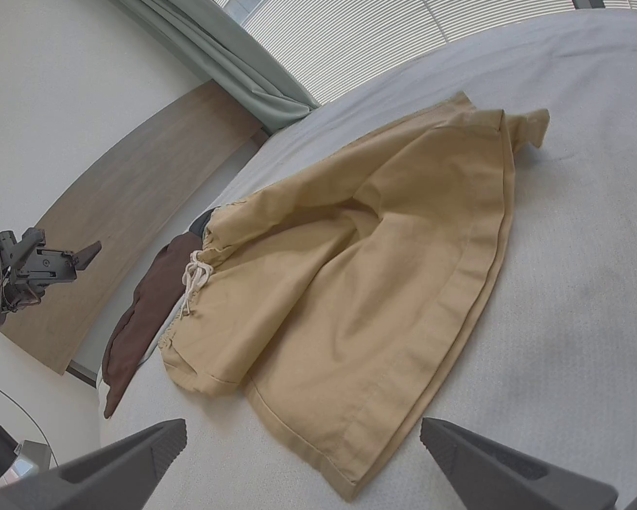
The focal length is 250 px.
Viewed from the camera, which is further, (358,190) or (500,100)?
(500,100)

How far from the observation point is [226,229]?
31.9 centimetres

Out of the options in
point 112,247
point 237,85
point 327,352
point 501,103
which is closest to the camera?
point 327,352

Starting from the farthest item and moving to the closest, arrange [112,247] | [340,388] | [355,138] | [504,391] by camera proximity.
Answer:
1. [112,247]
2. [355,138]
3. [340,388]
4. [504,391]

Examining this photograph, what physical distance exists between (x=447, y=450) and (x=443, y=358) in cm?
4.9

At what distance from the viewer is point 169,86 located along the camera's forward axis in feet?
3.497

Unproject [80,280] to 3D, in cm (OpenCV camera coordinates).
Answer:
(-83.2, 5.6, 66.2)

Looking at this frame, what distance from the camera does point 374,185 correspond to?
18.7cm

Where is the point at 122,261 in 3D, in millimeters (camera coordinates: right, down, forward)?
(-727, 2, 783)

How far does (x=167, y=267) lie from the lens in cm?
49.1

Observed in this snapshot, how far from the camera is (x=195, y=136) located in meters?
1.074

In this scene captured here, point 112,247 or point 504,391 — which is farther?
point 112,247

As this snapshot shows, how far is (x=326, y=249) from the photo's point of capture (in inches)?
8.50

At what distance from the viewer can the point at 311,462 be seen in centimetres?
10.5

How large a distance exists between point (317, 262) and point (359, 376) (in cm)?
10.5

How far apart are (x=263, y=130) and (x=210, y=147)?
0.370 m

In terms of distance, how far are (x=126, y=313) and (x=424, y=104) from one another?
724mm

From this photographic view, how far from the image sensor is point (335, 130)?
22.23 inches

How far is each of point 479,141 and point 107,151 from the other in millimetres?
1242

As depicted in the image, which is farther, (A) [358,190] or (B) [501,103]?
(B) [501,103]

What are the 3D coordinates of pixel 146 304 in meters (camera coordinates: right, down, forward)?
(-0.351, 0.091, 0.439)

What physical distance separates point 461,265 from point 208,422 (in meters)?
0.224

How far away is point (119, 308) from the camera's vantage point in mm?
762
